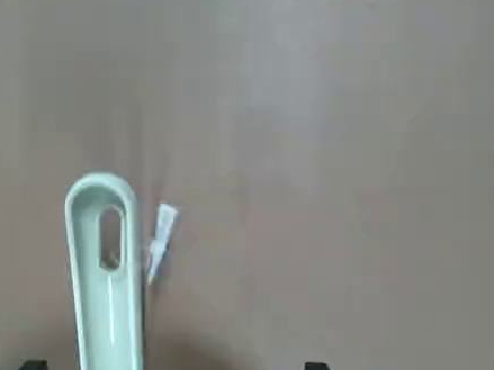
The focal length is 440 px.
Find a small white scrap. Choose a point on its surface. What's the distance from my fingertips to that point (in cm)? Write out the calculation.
Where the fingertips would meet: at (179, 369), depth ≈ 15.6 cm
Small white scrap: at (161, 237), depth ≈ 28.2 cm
Ahead = object depth - fingertip depth = 28.2 - 15.6 = 12.6 cm
Right of the fingertips ≈ -1.8 cm
Down from the fingertips ≈ -4.4 cm
Distance = sqrt(ahead^2 + right^2 + down^2) = sqrt(12.6^2 + (-1.8)^2 + (-4.4)^2) = 13.5 cm
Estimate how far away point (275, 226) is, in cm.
28.0
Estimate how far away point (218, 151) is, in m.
0.28
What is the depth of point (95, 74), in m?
0.28
